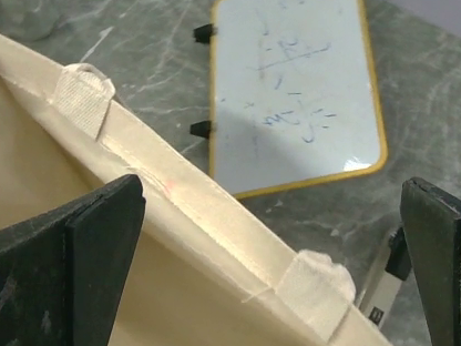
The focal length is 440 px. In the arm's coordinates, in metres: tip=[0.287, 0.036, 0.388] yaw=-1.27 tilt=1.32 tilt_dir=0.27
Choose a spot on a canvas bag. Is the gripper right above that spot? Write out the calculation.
Canvas bag: at (229, 316)
Spot straight below the gripper: (258, 236)
Gap right in the picture: about -0.010 m
Gap up in the picture: about -0.032 m
Picture right, in the arm's axes = (cos(yaw), sin(yaw)) = (cos(-1.27), sin(-1.27)) = (0.296, -0.955)
Picture up, in the arm's axes = (-sin(yaw), cos(yaw)) = (0.955, 0.296)
Move = gap right * picture right + gap up * picture up = -0.010 * (0.296, -0.955) + (-0.032) * (0.955, 0.296) = (-0.034, 0.000) m
Target = tip + move = (0.287, 0.036) + (-0.034, 0.000) = (0.253, 0.036) m
Distance to move = sqrt((-0.034)^2 + 0.000^2) = 0.034 m
Lined up (within 0.02 m)? 0.034 >= 0.02, so no
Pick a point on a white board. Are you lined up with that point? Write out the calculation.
White board: at (296, 111)
Spot straight below the gripper: (258, 236)
Gap right in the picture: about 0.051 m
Gap up in the picture: about 0.183 m
Picture right, in the arm's axes = (cos(yaw), sin(yaw)) = (cos(-1.27), sin(-1.27)) = (0.296, -0.955)
Picture up, in the arm's axes = (-sin(yaw), cos(yaw)) = (0.955, 0.296)
Move = gap right * picture right + gap up * picture up = 0.051 * (0.296, -0.955) + 0.183 * (0.955, 0.296) = (0.190, 0.005) m
Target = tip + move = (0.287, 0.036) + (0.190, 0.005) = (0.477, 0.041) m
Distance to move = sqrt(0.190^2 + 0.005^2) = 0.190 m
Lined up (within 0.02 m)? 0.190 >= 0.02, so no
